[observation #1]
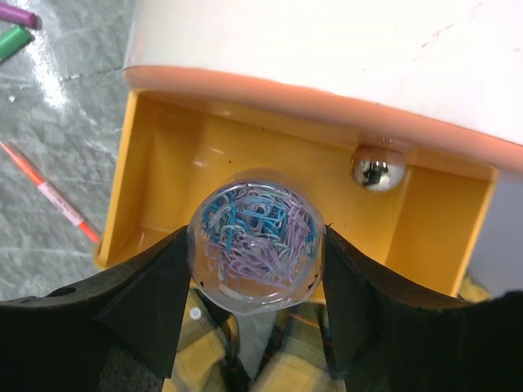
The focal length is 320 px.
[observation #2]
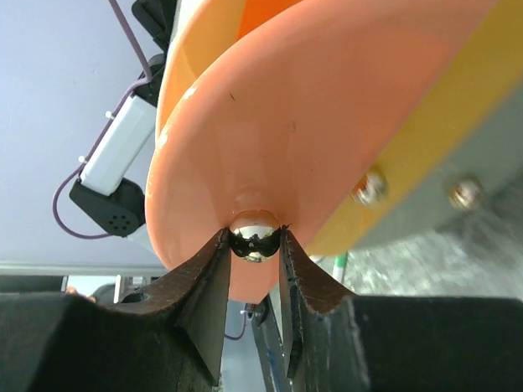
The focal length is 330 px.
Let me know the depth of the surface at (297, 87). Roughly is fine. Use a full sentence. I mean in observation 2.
Looking through the camera, the surface at (297, 87) is about 10 centimeters away.
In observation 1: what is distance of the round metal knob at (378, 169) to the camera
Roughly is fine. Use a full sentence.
Looking through the camera, the round metal knob at (378, 169) is about 13 centimeters away.
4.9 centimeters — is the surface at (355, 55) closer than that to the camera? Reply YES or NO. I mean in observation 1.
NO
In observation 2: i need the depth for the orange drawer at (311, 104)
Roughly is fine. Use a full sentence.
The range from the camera to the orange drawer at (311, 104) is 11 centimeters.
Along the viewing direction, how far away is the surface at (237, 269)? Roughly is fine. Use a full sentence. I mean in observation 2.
The distance between the lens and the surface at (237, 269) is 18 centimeters.
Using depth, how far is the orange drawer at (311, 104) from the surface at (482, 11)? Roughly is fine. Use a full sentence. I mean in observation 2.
distance from the orange drawer at (311, 104) to the surface at (482, 11) is roughly 6 centimeters
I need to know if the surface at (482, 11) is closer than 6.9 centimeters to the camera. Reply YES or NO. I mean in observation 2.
NO
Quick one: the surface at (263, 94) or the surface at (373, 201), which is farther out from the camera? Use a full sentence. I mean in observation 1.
Given the surface at (373, 201) and the surface at (263, 94), the farther one from the lens is the surface at (373, 201).
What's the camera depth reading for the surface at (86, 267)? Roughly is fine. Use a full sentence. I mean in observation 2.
By my estimate, the surface at (86, 267) is 98 centimeters from the camera.
